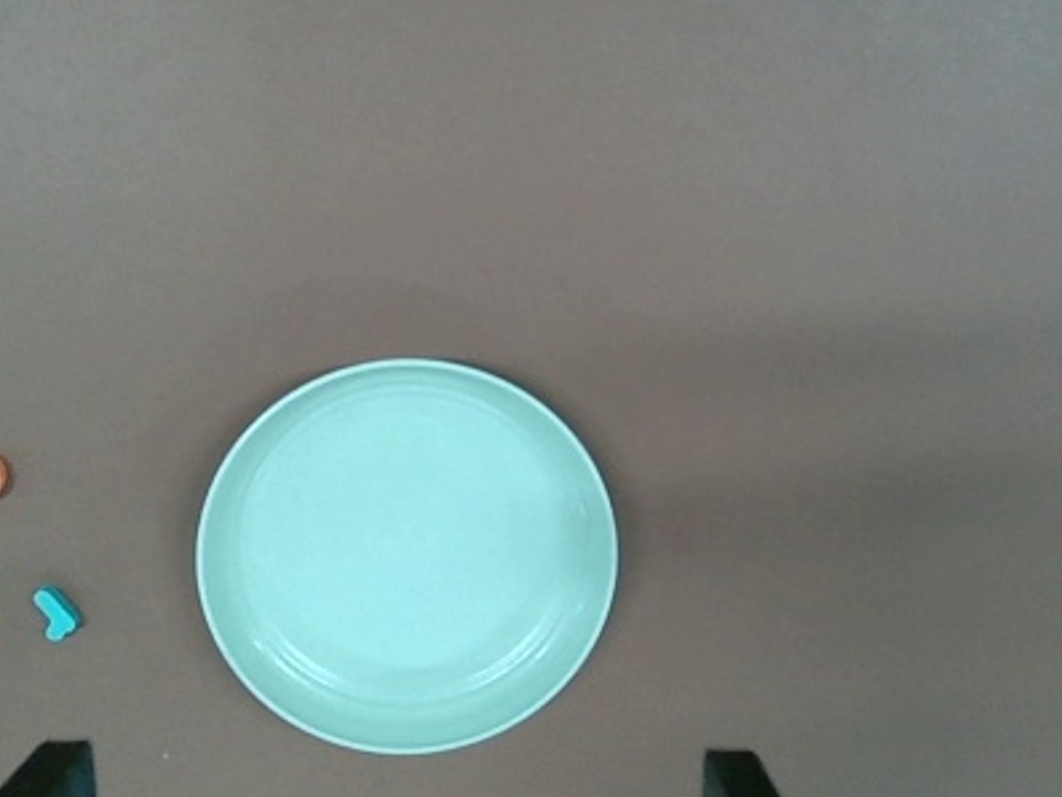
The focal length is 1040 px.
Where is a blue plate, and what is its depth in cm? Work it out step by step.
Location: (407, 549)
Endpoints: (199, 556), (616, 556)
Apparent size = 616 - 199 = 417 px
Actual size ≈ 19.6 cm
Distance = focal length × actual size / apparent size = 1040 × 19.6 / 417 = 48.9 cm
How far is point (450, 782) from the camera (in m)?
0.542
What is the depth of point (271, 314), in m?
0.483
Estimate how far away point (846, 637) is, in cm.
53.5
